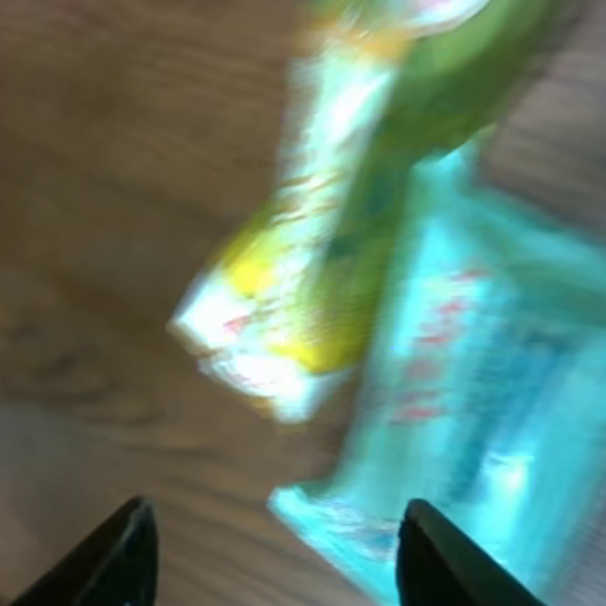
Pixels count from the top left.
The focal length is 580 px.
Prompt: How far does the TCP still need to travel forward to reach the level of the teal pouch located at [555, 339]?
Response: 6.5 cm

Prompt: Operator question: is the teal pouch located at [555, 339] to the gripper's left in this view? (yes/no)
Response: no

